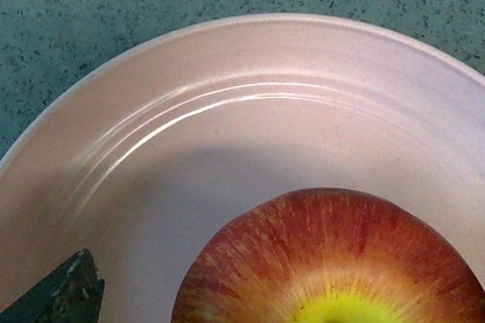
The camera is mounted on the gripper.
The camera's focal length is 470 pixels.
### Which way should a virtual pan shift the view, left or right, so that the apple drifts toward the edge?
Left.

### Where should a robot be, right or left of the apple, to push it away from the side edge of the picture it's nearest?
Right.

